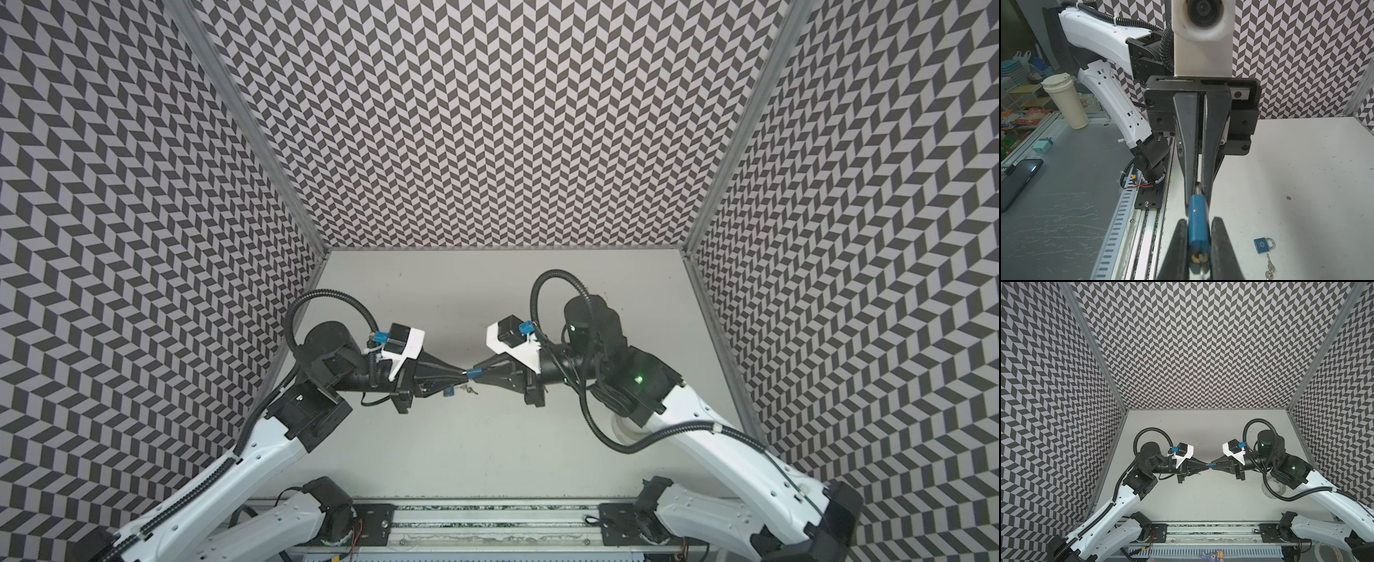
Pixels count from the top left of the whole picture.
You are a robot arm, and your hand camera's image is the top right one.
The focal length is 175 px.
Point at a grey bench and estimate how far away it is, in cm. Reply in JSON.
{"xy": [1060, 224], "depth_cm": 43.8}
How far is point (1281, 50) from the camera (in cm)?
61.9
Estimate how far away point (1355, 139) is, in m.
0.611
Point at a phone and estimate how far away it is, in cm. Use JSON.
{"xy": [1013, 182], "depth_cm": 52.1}
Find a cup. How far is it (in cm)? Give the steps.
Location: (1065, 105)
Edges: (1057, 107), (1077, 95)
Size in pixels = √((1077 - 1057)² + (107 - 95)²) = 23 px
Actual size ≈ 8.3 cm
Distance from the camera = focal length × actual size / size in pixels = 175 × 8.3 / 23 = 63.2 cm
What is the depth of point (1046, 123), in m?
0.747
